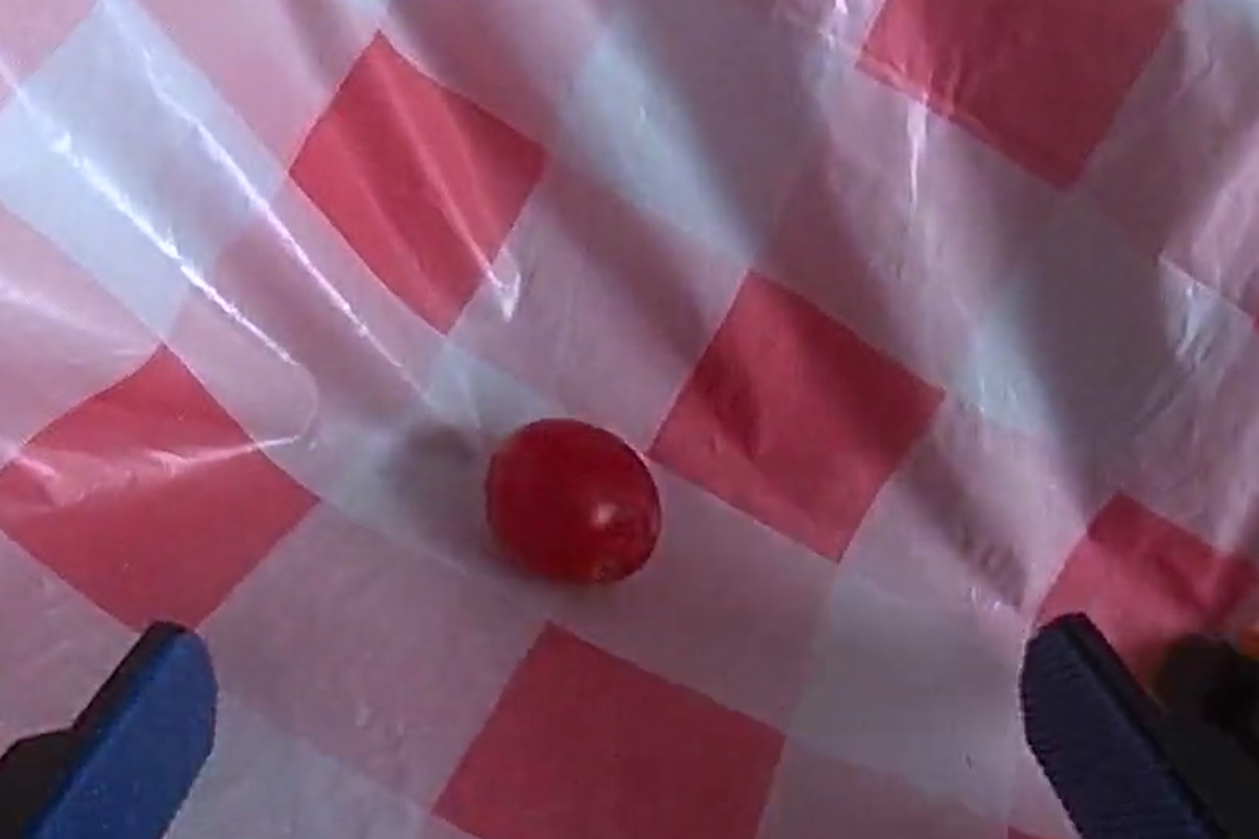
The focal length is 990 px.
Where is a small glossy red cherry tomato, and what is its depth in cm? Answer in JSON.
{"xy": [574, 499], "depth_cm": 20.0}
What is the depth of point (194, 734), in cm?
10.2
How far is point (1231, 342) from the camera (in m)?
0.20
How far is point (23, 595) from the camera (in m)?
0.16
